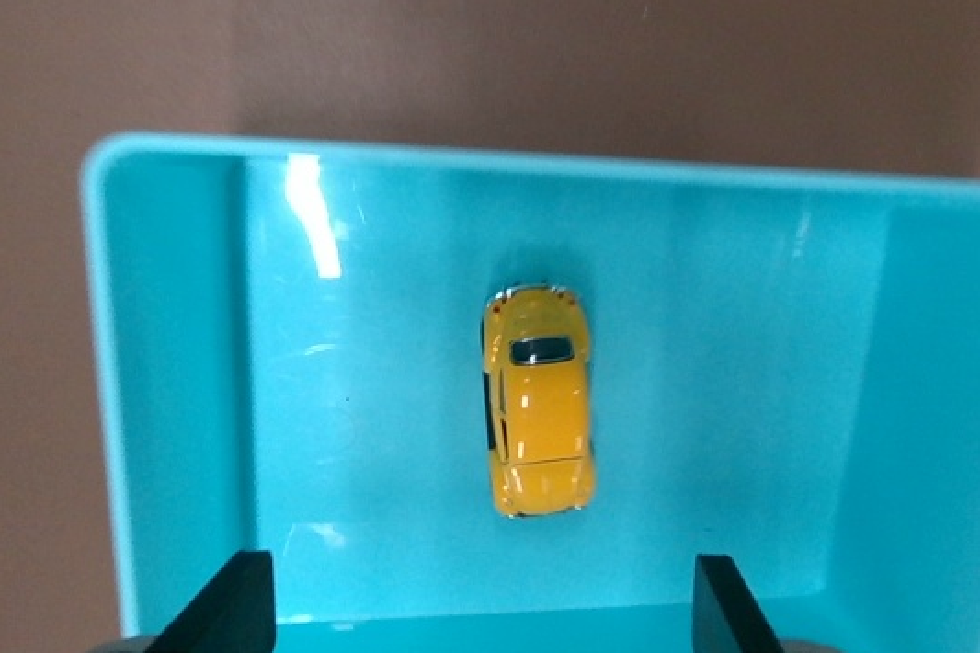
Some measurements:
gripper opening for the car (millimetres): 42
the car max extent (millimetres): 98
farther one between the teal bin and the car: teal bin
